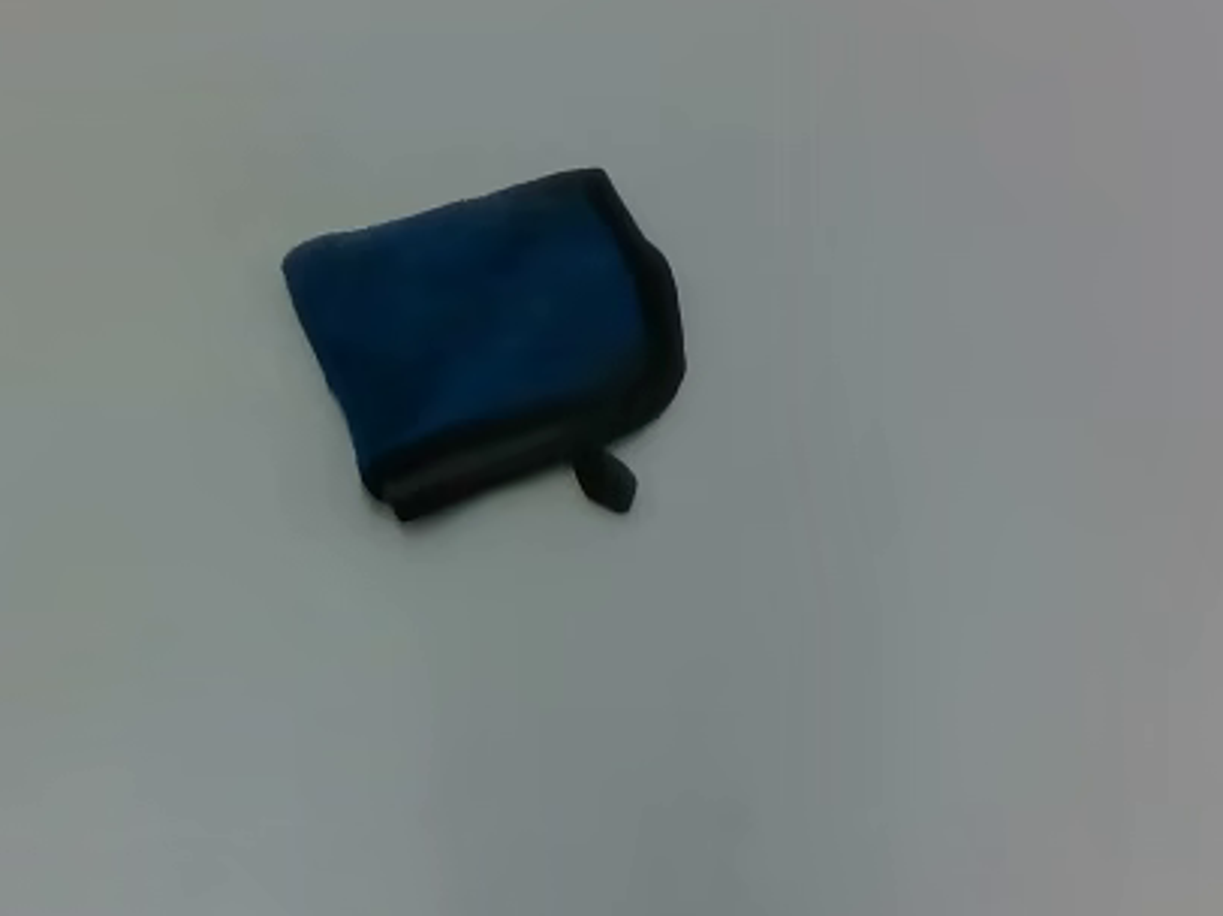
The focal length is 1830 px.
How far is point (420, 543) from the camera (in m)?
0.554
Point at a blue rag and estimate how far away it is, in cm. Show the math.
Pixel: (495, 335)
Opposite edges: (342, 408), (680, 319)
Apparent size = √((680 − 342)² + (408 − 319)²) = 350 px
Real size ≈ 11.2 cm
Depth = focal length × real size ÷ apparent size = 1830 × 11.2 ÷ 350 = 58.6 cm
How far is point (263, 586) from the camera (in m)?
0.548
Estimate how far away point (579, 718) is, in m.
0.519
